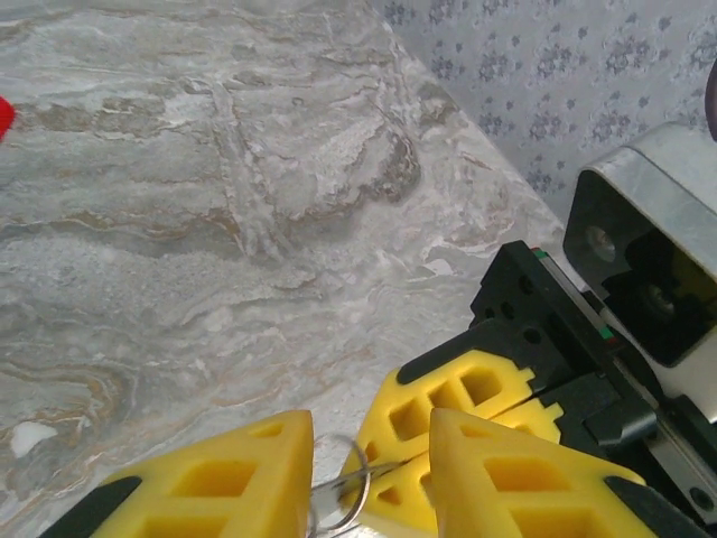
- How far should you strafe to line up with the red tag? A rough figure will do. Write numbers in words.
- Twenty-seven centimetres left
- Is the gripper going to be short of the red tag even after moving 50 centimetres in the direction it points?
- No
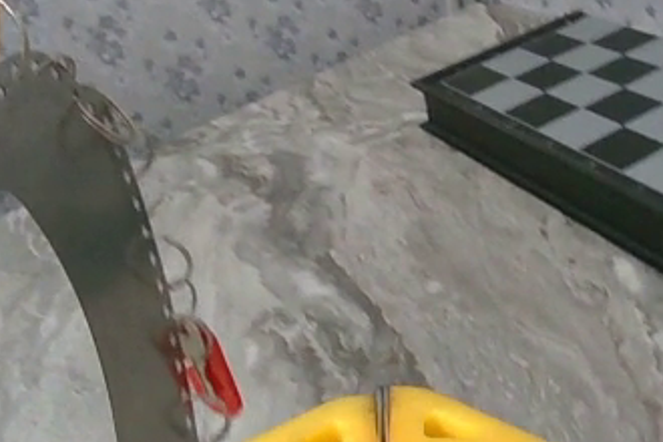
- How far should you strafe to line up with the metal plate near (33, 147)? A rough figure will do. Write numbers in words.
- Eight centimetres left
- Is the gripper going to be short of the metal plate near (33, 147) even after moving 20 centimetres in the direction it points?
- No
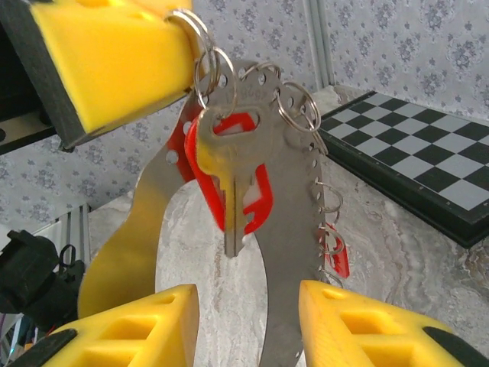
- Is the gripper going to be short of the silver key near (231, 158) even after moving 4 centimetres in the direction it points?
- No
